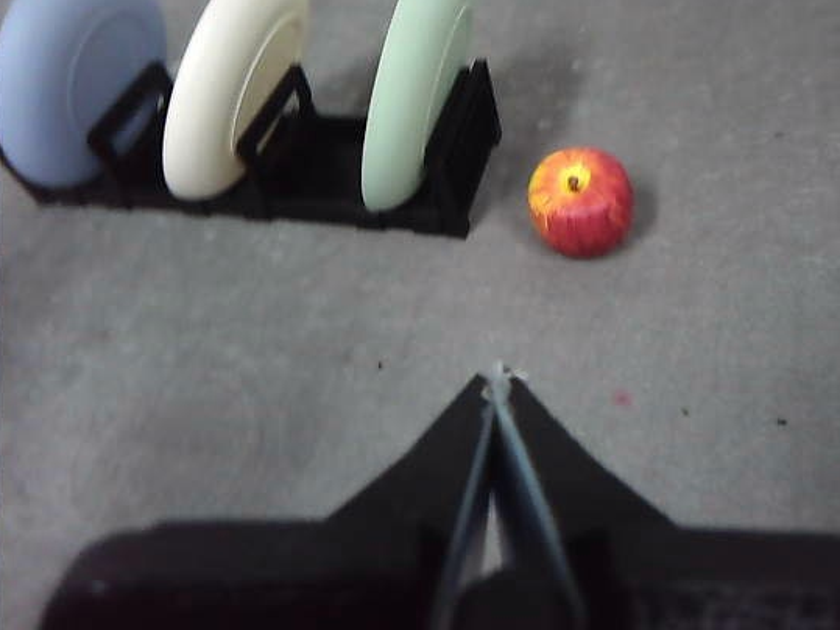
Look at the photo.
sensor-to-apple near column 578, row 186 distance ... 457 millimeters
jaw alignment to the plate near column 250, row 33 ... 165 millimeters left and 40 millimeters up
the apple near column 578, row 186 sideways distance from gripper ... 50 millimeters right
gripper advance to level with the plate near column 250, row 33 ... 368 millimeters
